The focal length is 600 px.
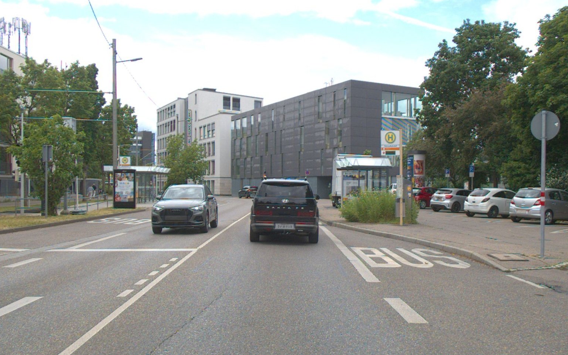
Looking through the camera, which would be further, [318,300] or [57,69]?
[57,69]

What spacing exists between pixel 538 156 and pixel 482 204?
6453 millimetres

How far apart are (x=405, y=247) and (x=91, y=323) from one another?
1031 centimetres

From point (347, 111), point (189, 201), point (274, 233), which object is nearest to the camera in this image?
point (274, 233)

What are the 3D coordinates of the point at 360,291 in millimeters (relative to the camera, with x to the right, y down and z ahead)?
(1120, 1582, 8646)

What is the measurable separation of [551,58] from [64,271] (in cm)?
2596

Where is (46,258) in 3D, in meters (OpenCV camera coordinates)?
(-5.04, 1.64, 12.72)

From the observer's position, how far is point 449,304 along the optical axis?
7.78 m

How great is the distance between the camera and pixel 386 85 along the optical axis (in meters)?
71.1

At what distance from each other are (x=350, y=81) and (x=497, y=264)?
192 feet

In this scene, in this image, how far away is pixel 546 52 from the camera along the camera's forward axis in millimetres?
29206

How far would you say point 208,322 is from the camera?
22.3ft

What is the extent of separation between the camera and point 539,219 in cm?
2680

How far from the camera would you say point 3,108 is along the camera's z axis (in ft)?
124

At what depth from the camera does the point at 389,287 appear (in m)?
9.03

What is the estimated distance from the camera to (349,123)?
68798 mm

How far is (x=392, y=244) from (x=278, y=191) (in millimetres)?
3517

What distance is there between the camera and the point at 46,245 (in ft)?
52.2

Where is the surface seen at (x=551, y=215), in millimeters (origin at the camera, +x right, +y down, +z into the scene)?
(10986, 1494, 24363)

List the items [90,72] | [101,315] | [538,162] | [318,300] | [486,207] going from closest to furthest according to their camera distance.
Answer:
1. [101,315]
2. [318,300]
3. [486,207]
4. [538,162]
5. [90,72]

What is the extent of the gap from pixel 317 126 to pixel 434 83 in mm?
32986

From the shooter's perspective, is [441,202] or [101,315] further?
[441,202]

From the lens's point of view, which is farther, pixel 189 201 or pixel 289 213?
pixel 189 201
